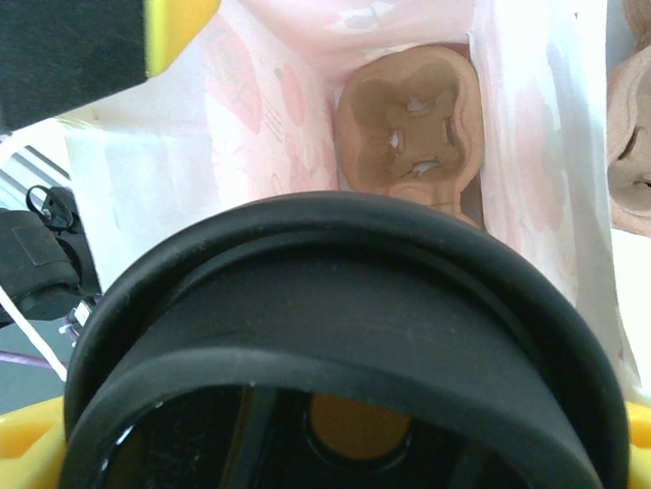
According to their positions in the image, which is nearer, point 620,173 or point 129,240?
point 129,240

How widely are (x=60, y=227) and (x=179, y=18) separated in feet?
1.38

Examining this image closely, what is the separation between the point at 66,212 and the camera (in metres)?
0.42

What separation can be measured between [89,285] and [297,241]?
0.38 m

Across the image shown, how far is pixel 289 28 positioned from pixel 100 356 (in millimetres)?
209

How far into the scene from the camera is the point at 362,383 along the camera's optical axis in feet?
0.14

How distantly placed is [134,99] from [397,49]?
0.20 m

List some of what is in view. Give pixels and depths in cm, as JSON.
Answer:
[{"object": "round black plastic lid", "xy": [336, 307], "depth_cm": 4.8}, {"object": "brown moulded-pulp cup carrier", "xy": [408, 132], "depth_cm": 29.7}]

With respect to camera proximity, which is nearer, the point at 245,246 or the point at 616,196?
the point at 245,246

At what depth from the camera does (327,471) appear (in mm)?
92

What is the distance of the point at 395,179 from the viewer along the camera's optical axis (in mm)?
309

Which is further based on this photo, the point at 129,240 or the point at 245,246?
the point at 129,240

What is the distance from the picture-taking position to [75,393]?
0.07 metres

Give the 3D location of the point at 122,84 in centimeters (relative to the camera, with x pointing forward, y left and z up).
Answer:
(9.2, 4.7, 3.7)

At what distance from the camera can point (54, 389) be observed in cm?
45.5

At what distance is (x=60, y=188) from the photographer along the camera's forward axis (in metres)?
0.43

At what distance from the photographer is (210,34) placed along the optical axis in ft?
0.52

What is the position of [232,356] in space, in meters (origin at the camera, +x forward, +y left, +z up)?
(0.043, 0.010, -0.012)
